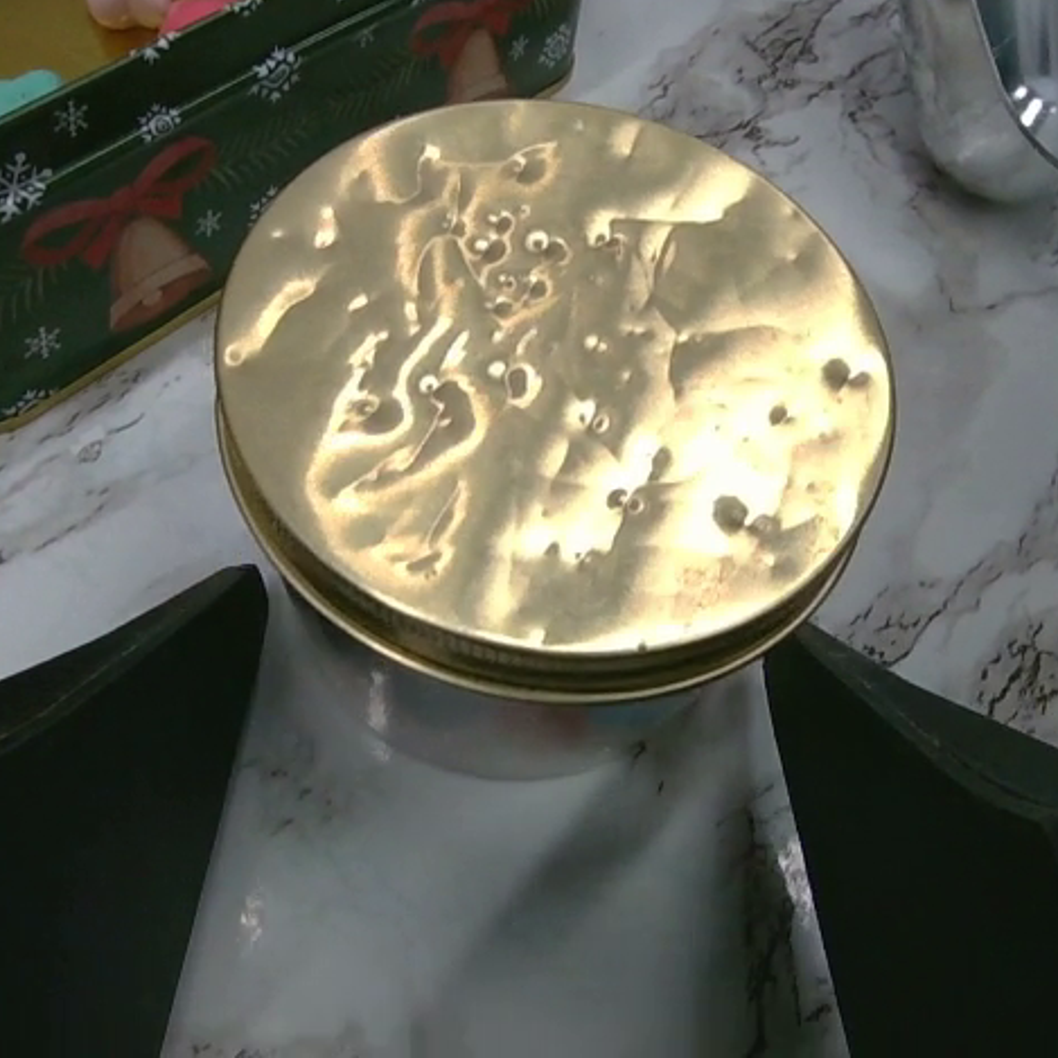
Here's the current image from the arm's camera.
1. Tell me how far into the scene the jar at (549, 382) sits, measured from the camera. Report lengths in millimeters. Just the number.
102
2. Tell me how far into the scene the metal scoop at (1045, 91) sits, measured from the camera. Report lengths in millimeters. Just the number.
192
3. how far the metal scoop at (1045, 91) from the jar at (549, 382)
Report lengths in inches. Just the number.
6.4
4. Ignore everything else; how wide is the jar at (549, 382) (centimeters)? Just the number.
7.8
